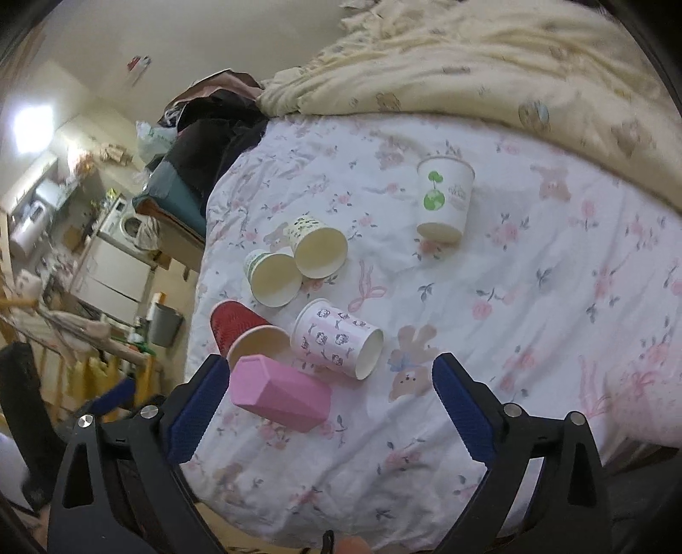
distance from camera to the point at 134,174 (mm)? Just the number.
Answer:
2298
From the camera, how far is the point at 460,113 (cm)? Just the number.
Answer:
32.2
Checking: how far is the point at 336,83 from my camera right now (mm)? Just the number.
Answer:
490
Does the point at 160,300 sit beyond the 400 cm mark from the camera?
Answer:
no
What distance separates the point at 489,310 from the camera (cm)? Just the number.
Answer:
21.4
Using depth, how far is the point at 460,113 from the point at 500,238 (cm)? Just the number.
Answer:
24.5
